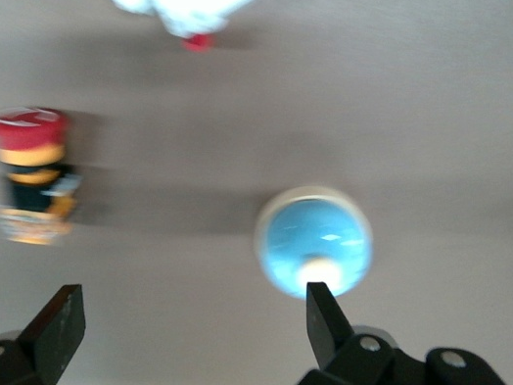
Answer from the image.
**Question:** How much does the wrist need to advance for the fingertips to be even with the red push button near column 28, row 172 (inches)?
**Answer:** 2.2 in.

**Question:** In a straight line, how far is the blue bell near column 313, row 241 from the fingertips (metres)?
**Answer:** 0.072 m.

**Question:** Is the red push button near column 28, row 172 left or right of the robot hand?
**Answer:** Left.

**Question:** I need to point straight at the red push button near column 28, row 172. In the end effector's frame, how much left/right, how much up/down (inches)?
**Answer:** 3.8 in to the left; 1.6 in up.

